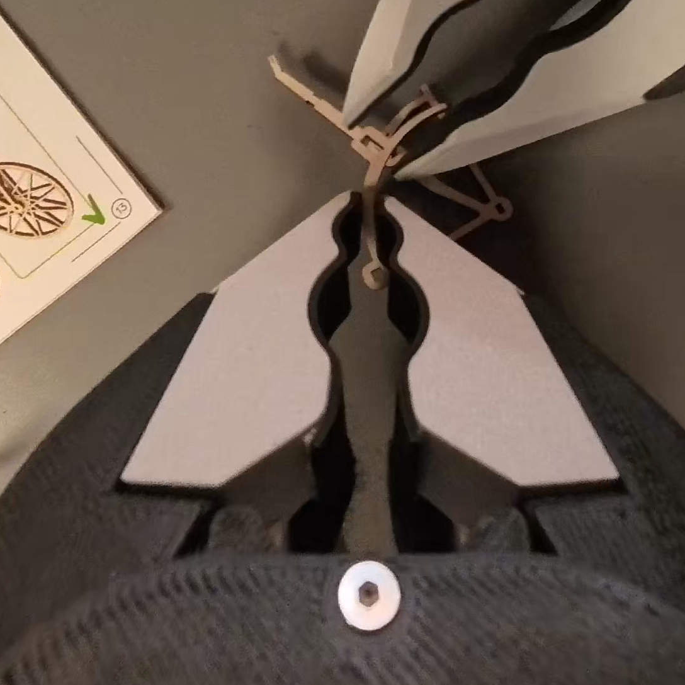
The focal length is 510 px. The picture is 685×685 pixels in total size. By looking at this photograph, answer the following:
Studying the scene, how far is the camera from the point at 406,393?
80 millimetres

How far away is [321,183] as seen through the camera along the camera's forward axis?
0.155 meters

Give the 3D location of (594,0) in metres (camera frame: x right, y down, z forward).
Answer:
(0.082, -0.111, 0.142)

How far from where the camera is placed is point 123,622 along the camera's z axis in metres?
0.055

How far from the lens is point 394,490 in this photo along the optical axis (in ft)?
0.530

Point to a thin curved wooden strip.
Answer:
[374, 276]

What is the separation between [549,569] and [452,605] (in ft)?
0.036

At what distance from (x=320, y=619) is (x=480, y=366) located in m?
0.043

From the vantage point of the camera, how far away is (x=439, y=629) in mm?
53

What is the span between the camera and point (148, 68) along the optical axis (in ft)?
0.503

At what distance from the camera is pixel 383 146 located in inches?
5.77

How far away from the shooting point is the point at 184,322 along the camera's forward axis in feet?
0.301

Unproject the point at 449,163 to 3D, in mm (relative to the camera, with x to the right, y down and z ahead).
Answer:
(30, -50, 131)
